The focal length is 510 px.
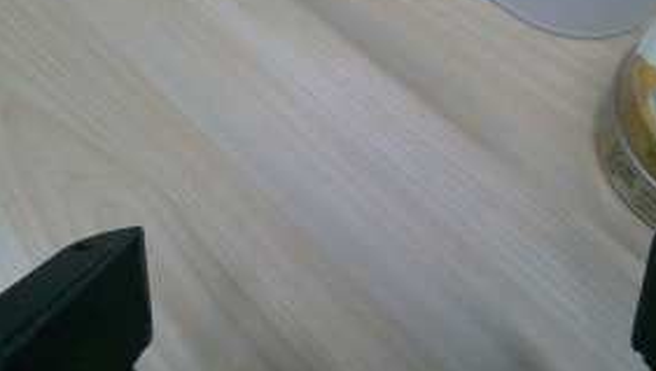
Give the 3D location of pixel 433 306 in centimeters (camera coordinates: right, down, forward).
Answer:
(2.6, 3.0, 12.4)

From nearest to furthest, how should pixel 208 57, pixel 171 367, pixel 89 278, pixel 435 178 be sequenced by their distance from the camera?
pixel 89 278 < pixel 171 367 < pixel 435 178 < pixel 208 57

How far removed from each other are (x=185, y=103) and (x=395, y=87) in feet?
0.211

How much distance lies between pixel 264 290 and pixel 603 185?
9.6 cm

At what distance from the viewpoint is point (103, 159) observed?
14.8 centimetres

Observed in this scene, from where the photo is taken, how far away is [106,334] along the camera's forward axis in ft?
0.236

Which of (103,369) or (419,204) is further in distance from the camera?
(419,204)

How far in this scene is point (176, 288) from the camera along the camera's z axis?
129 millimetres

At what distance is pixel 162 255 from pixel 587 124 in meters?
0.126

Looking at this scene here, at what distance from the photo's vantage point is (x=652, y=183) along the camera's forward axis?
0.121 metres

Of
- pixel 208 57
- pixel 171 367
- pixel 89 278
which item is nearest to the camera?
pixel 89 278

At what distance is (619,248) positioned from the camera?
12.9cm

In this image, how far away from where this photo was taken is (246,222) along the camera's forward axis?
0.450 feet

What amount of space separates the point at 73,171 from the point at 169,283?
4.7 centimetres

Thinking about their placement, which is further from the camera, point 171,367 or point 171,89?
point 171,89

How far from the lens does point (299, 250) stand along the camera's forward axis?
13.3 cm

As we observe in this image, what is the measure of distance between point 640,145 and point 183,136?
122 mm

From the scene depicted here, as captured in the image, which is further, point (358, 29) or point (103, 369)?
point (358, 29)

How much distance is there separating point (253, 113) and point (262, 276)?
0.051 m

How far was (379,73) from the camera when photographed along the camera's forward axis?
159mm

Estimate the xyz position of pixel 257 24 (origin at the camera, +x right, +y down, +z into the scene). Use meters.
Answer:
(-0.023, -0.053, 0.171)

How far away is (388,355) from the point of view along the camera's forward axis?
0.119 m

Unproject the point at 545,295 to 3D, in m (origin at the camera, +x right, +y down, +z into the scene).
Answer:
(0.054, 0.027, 0.124)
